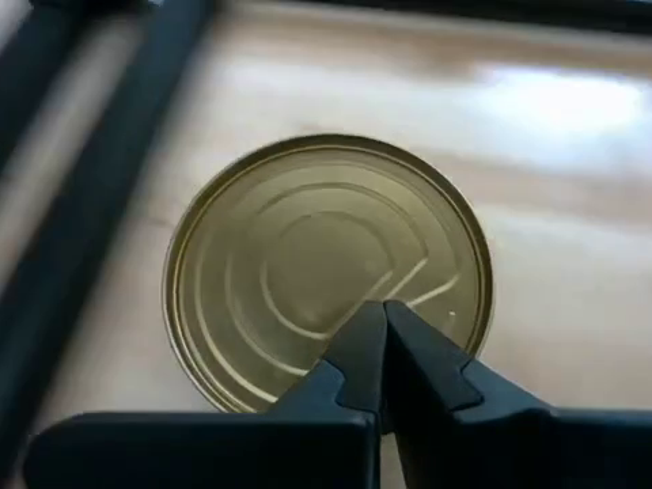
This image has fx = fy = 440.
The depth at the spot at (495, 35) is 17.1 cm.
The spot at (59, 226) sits 15.2 cm from the camera.
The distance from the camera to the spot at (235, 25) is 18.5 cm.
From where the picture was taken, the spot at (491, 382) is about 6.4 cm away.
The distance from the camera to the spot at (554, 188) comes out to 14.4 cm.
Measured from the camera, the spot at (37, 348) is 13.6 cm away.
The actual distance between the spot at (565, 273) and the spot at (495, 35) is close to 10.0 cm.
